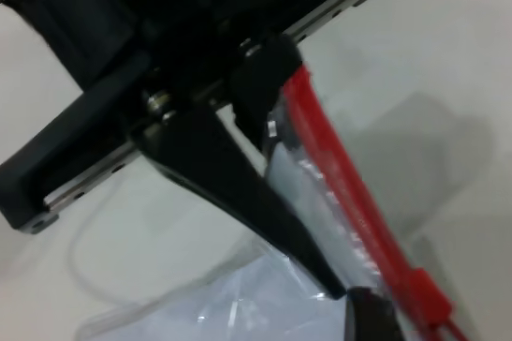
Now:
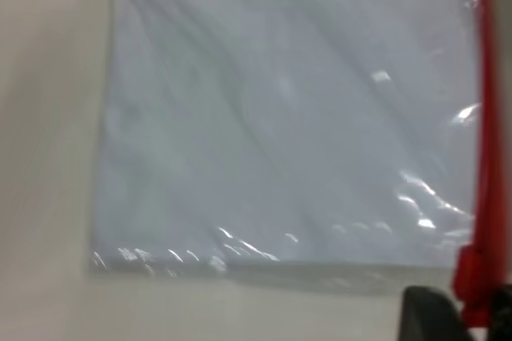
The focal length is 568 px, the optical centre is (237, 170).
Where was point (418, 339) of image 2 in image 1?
on the gripper
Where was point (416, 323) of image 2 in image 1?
on the gripper
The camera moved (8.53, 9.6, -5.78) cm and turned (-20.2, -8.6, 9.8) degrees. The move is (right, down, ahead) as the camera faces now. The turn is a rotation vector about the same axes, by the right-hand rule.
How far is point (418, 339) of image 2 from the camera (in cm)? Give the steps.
Same point in image 1: it moves with the camera, so can't triangulate
Depth ≈ 10.7 cm
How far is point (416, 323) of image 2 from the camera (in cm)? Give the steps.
Same point in image 1: it moves with the camera, so can't triangulate
Depth ≈ 11.2 cm
